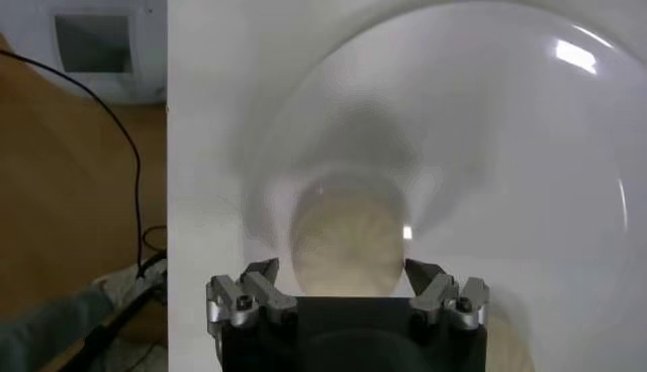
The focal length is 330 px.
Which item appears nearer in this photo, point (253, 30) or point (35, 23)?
point (253, 30)

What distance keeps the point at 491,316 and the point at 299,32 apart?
260 mm

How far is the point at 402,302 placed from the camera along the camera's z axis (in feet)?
0.528

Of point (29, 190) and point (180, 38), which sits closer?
point (180, 38)

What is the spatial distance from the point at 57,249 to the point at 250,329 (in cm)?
120.1

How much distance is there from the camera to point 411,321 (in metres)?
0.149

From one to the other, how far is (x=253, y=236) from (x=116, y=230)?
3.181 feet

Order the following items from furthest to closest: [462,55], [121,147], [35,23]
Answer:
[121,147] > [35,23] > [462,55]

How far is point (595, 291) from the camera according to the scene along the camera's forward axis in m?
0.250

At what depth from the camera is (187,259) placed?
26.4cm

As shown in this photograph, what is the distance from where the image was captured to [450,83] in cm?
23.3

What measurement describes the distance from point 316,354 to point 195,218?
173 millimetres

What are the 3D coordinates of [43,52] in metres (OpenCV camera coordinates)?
(-0.627, -0.299, 0.727)

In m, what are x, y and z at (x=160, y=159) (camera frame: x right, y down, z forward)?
(-0.482, -0.081, 0.951)

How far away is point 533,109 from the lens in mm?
233

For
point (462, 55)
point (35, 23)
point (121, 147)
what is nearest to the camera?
point (462, 55)

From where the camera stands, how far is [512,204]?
245 millimetres

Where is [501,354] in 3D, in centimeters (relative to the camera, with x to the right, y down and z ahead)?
(12.6, 12.0, 23.7)

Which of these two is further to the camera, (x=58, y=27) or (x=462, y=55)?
(x=58, y=27)

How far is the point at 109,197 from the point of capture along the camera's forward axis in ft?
3.261

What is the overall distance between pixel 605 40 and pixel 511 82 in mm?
57

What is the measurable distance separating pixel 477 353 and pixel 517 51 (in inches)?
7.61

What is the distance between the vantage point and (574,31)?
0.209 metres
